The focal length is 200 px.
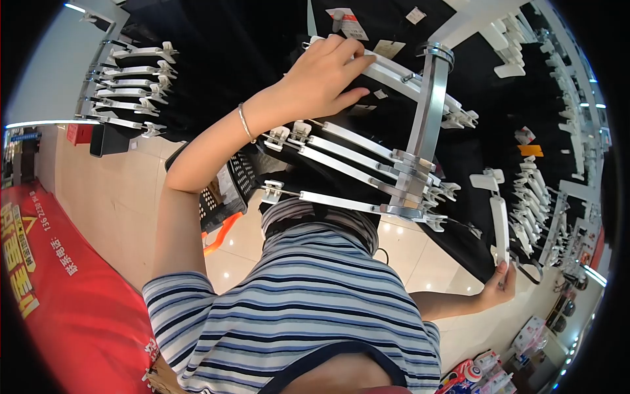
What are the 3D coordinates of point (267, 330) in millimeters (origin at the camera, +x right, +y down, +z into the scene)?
(-40, 125, 157)

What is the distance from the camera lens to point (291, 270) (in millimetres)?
222

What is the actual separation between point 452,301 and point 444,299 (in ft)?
0.071

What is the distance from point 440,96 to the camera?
0.151m

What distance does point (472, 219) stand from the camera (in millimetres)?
289

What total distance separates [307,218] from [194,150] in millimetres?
271

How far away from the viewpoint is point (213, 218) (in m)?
1.106

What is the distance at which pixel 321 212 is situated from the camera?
1.394 feet

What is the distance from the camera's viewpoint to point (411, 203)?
0.172 meters

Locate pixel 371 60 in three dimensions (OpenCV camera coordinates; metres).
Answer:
(0.077, -0.171, 0.202)

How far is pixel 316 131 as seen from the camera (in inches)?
10.11

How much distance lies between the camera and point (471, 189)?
10.02 inches

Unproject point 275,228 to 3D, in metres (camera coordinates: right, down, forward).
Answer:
(-0.077, 0.069, 0.444)

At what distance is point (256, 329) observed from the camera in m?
0.155

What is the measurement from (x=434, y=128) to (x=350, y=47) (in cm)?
12.5
